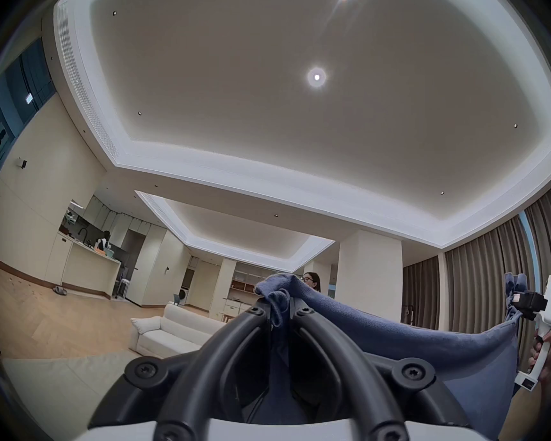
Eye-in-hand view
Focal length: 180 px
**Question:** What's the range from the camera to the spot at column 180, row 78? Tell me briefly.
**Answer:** The spot at column 180, row 78 sits about 121cm away.

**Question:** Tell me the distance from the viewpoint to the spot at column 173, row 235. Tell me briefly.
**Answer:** Its depth is about 504cm.

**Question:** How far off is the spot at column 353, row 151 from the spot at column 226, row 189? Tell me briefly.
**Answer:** I'd say 153cm.

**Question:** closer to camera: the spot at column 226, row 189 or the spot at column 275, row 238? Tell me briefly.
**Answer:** Looks like the spot at column 226, row 189.

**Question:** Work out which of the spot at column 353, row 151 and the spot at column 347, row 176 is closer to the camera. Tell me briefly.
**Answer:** The spot at column 353, row 151 is closer to the camera.

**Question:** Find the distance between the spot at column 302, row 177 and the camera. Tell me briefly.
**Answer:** Around 221cm.

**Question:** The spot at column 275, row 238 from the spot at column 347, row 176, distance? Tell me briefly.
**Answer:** Close to 244cm.

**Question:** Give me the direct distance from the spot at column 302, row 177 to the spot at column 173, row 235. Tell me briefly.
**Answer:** Roughly 458cm in a straight line.

